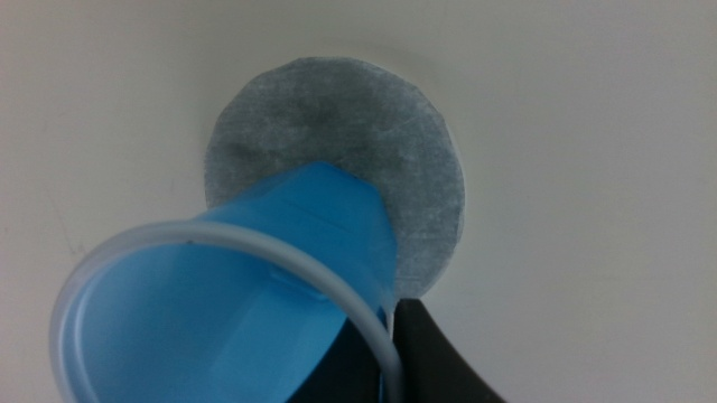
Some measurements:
Tell me the distance from the camera to point (567, 88). Give it in m.
0.143 meters.
How far is point (195, 188) from me, looking through this camera (m)?
0.173 meters.
distance camera point (148, 177)
Give it in m.
0.176 meters.
Now find how far point (567, 88) is from point (148, 177). Give it in m.
0.137 meters.
What distance separates point (114, 294) from the camera (m)?
0.166 meters.
Quick one: depth of point (260, 187) (m)?
0.161 meters.
Could you work out the distance between point (408, 28) and point (114, 294) (m)?
0.125 meters.
